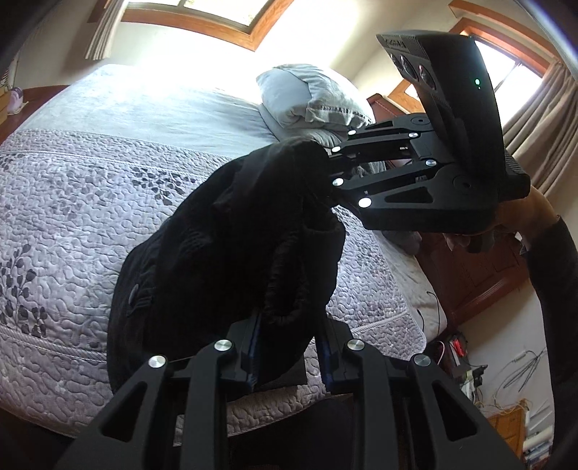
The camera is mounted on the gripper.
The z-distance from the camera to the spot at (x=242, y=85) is 153cm.
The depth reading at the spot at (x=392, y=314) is 63cm.
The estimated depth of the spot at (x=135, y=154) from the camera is 47cm.
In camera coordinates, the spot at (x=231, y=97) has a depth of 109cm.
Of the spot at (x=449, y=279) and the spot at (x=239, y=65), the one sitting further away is the spot at (x=239, y=65).
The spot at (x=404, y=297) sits 71cm from the camera.
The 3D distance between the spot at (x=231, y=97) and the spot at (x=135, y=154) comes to 90cm.
